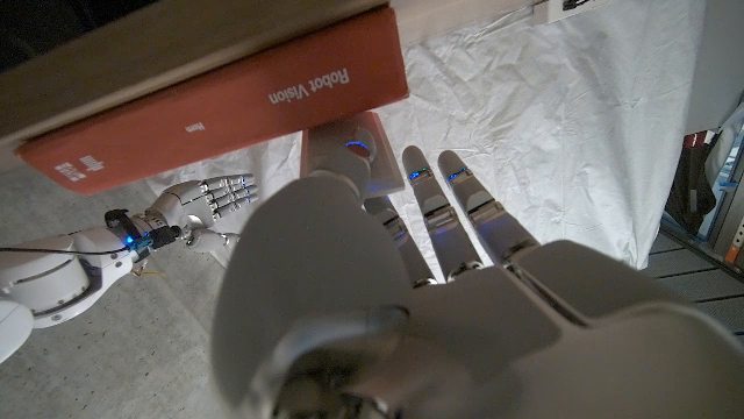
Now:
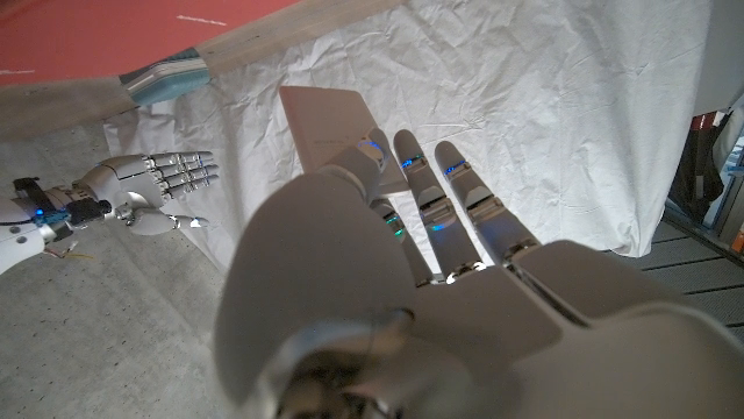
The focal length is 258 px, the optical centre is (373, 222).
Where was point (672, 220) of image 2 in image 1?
[668, 231]
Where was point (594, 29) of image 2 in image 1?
[592, 68]
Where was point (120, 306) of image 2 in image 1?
[150, 319]
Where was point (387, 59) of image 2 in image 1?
hidden
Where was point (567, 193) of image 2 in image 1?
[569, 212]
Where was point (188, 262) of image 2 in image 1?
[208, 275]
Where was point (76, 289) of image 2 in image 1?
[112, 303]
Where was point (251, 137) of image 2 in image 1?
[275, 160]
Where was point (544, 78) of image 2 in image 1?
[547, 110]
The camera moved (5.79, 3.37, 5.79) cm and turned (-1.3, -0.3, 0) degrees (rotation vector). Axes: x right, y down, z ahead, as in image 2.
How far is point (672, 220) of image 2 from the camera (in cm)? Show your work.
Same point in image 1: (668, 231)
Lens distortion: small
With the camera's turn undone = (668, 231) rotated by (1.3, 0.3, 0) degrees = (671, 225)
Disparity in y = 225 - 220 = 5 px, too small to triangulate
Depth ~ 185.1 cm
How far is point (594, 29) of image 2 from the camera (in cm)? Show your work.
Same point in image 1: (592, 68)
Lens distortion: small, but non-square pixels can throw off triangulation
Depth ~ 64.6 cm
